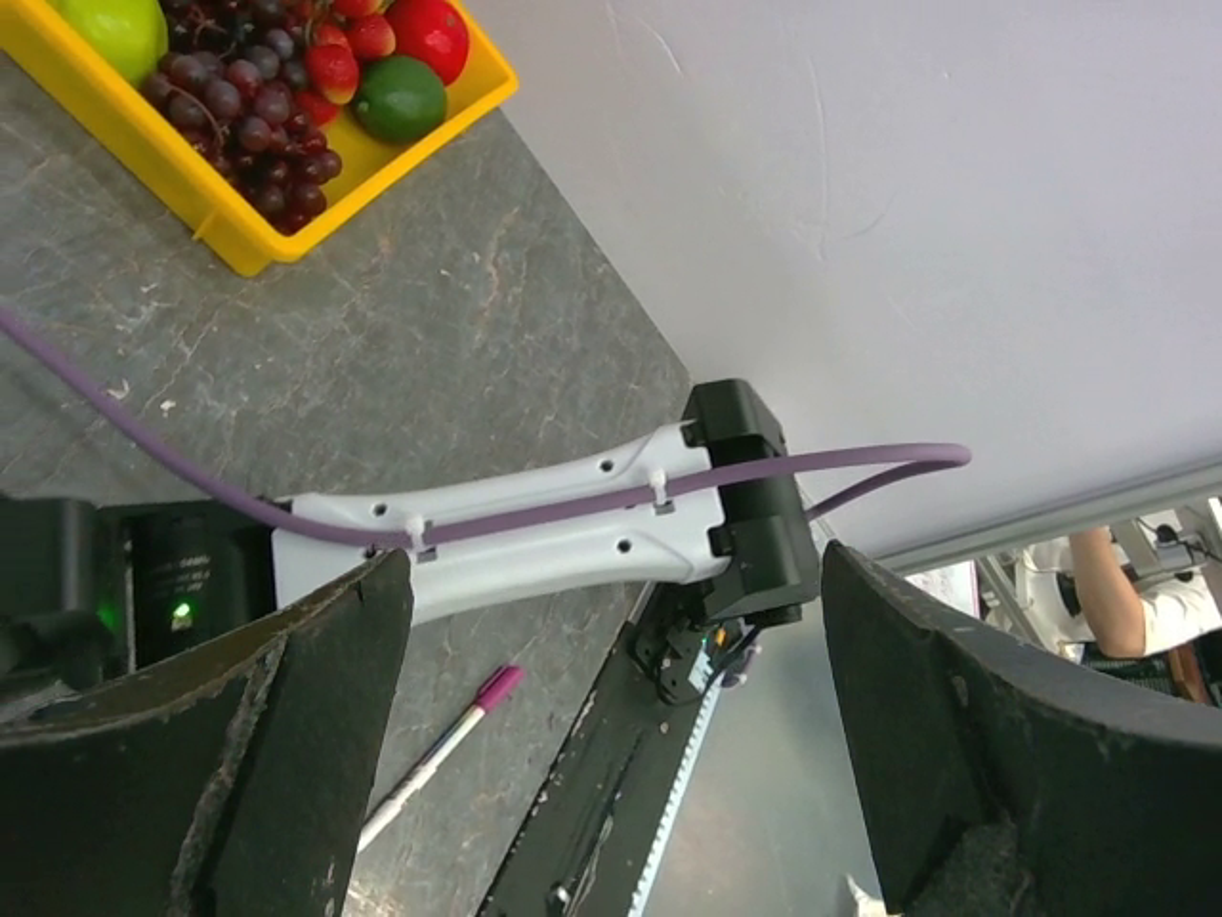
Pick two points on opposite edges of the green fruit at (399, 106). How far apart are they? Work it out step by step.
True size ≈ 6.8 cm
Edges: (388, 142), (415, 60)
Size in the image = √((415 − 388)² + (142 − 60)²) = 86 px
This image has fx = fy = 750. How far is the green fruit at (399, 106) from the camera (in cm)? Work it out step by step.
Depth = focal length × true size ÷ size in the image = 750 × 6.8 ÷ 86 = 59.3 cm
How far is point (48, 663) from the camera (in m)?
0.241
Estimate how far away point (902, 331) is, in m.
0.821
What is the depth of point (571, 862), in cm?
52.9
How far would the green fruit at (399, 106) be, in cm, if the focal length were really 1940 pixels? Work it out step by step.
Depth = focal length × true size ÷ size in the image = 1940 × 6.8 ÷ 86 = 153.4 cm
